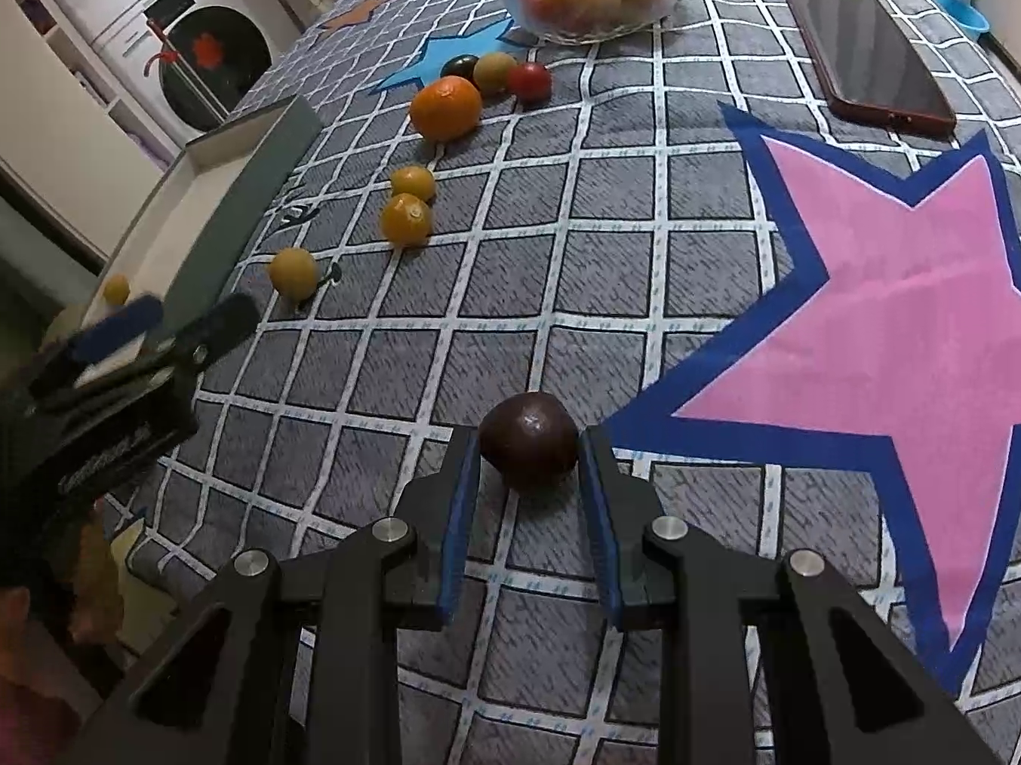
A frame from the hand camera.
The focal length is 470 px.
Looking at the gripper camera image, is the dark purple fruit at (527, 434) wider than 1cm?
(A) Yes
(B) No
(A) Yes
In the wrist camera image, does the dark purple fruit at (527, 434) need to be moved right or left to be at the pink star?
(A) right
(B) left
(A) right
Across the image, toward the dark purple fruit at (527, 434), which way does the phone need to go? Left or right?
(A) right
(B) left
(B) left
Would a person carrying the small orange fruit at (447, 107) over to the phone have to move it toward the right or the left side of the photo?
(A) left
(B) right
(B) right
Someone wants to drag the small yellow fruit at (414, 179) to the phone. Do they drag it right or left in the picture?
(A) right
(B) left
(A) right
